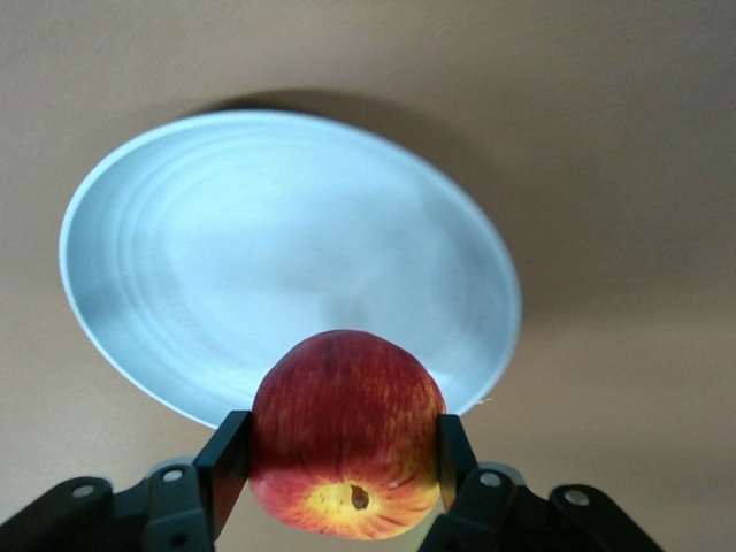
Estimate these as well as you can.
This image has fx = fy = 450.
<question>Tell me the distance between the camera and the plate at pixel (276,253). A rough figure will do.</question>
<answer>20 centimetres.</answer>
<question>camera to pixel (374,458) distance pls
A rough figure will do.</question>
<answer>13 centimetres.</answer>
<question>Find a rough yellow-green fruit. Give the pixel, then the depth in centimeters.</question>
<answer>I can't see the rough yellow-green fruit here.</answer>
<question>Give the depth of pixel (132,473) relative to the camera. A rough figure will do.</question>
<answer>36 centimetres.</answer>
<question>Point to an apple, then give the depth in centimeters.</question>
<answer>(346,430), 13 centimetres</answer>
